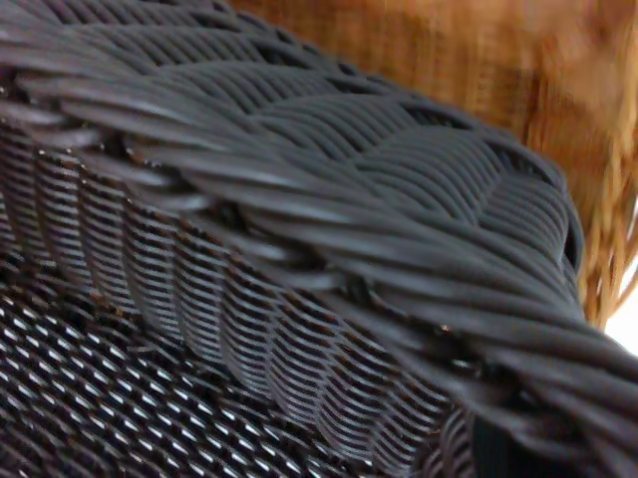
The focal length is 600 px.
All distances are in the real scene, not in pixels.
A straight line from point x=556, y=449 to point x=625, y=327 would be 0.234 meters long.
Of point x=556, y=449 and point x=625, y=327, the one nearer the lens is point x=556, y=449.
